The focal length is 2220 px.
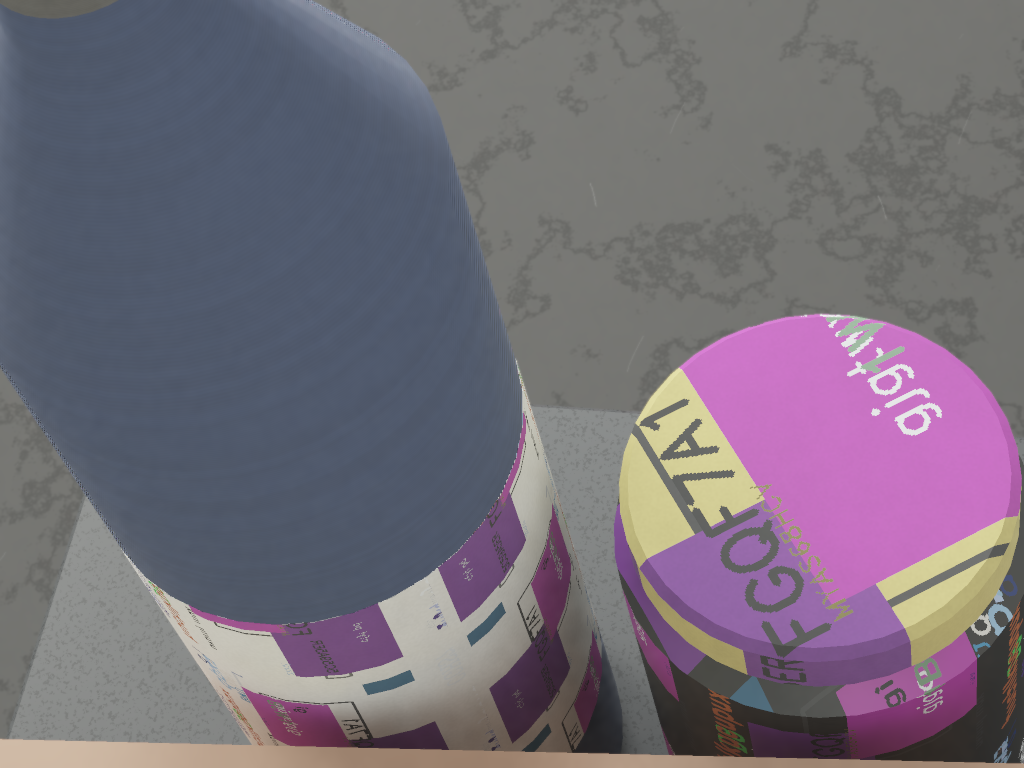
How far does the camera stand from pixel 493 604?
1.478 ft

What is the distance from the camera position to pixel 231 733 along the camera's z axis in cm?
59.1

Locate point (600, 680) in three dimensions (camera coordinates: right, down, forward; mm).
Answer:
(21, 71, 534)

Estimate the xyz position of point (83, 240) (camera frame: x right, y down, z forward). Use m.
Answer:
(-0.067, -0.022, 0.347)

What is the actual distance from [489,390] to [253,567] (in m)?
0.054

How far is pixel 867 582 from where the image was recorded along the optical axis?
0.425 meters

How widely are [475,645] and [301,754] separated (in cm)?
4.1

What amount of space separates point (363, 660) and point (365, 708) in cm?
2.1

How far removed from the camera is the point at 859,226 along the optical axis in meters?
1.429

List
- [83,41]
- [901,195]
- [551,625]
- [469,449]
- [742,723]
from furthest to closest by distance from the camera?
[901,195], [551,625], [742,723], [469,449], [83,41]

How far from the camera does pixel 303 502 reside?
38.8 cm

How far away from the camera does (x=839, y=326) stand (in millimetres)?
457

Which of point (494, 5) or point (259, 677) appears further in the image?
point (494, 5)

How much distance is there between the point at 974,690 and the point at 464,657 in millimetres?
103

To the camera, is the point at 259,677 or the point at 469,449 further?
the point at 259,677

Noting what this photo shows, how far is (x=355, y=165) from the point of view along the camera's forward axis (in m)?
0.358

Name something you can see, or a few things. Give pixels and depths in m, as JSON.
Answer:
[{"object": "jar", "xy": [827, 549], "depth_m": 0.430}]

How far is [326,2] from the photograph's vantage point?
1615 mm
